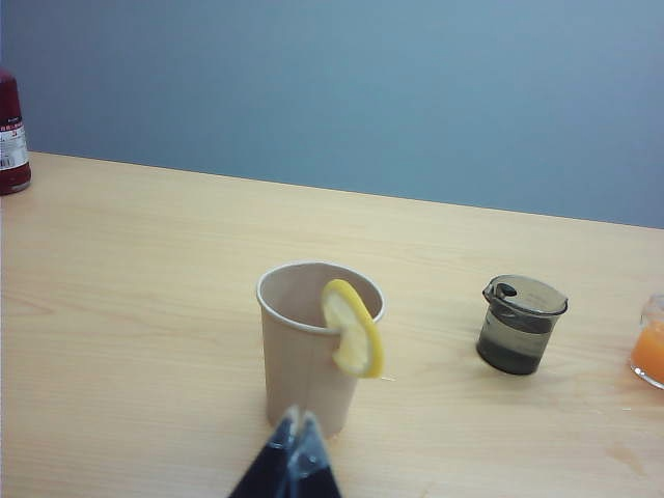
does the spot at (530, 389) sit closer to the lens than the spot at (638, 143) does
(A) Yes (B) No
(A)
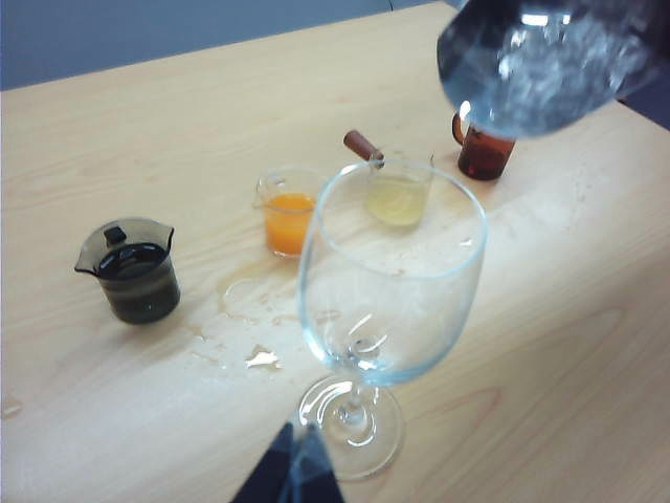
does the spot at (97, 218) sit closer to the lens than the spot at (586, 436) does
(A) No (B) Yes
(A)
